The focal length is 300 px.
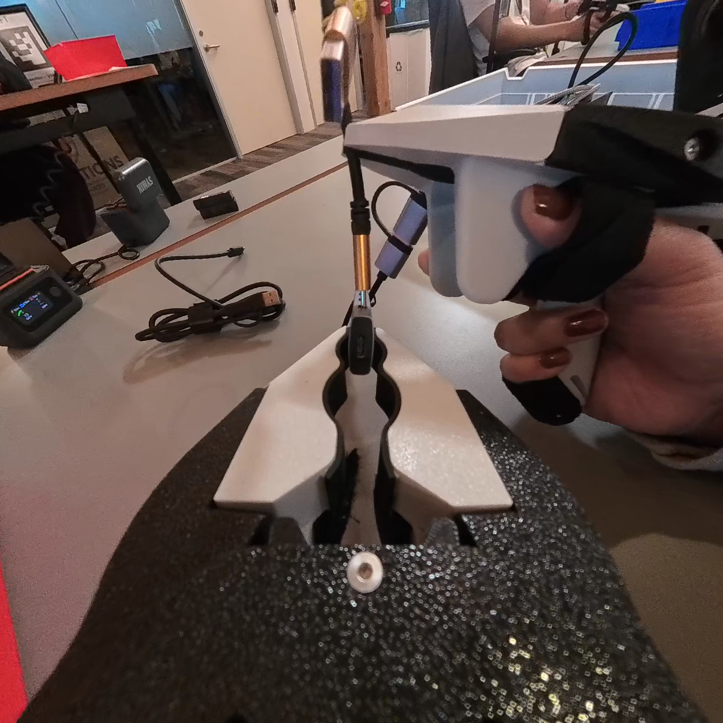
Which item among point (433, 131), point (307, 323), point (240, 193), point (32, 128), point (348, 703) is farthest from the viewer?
point (32, 128)

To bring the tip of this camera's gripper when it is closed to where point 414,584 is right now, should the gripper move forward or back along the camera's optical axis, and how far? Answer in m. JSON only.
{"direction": "back", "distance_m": 0.104}

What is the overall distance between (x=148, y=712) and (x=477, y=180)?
0.135 metres

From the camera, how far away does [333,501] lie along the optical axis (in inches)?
2.94

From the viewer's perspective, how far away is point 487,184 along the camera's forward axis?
9.9cm

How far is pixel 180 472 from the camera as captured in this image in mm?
70

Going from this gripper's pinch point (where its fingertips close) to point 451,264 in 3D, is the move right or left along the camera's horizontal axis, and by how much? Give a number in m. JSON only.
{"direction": "right", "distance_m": 0.040}

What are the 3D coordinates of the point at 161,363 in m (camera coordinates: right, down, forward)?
(-0.172, 0.002, 0.261)

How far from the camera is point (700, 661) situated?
11.1 centimetres

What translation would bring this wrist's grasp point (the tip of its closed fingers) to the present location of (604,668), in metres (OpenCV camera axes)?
(0.032, 0.056, -0.112)

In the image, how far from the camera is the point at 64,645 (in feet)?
0.455

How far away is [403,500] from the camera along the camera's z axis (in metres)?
0.071

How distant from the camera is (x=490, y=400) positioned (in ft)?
0.638

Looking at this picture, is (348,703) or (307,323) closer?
(348,703)

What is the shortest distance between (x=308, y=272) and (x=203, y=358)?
13.9 cm

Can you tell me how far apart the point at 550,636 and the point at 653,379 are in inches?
5.03

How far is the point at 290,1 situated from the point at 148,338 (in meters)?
4.873

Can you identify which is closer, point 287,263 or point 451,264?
point 451,264

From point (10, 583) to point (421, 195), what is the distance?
0.937 ft

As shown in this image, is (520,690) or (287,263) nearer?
(520,690)

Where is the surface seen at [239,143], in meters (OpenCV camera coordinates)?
(-1.410, -2.525, 3.510)

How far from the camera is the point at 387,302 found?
275mm

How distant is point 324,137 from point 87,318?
14.018ft

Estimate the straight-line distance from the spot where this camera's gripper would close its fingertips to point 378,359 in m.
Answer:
0.036

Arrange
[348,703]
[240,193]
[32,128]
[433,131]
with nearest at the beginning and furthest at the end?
[348,703] → [433,131] → [240,193] → [32,128]

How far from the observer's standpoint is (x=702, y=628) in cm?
11.6

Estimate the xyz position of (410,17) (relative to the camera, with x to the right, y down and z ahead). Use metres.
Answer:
(0.594, -4.188, 3.697)
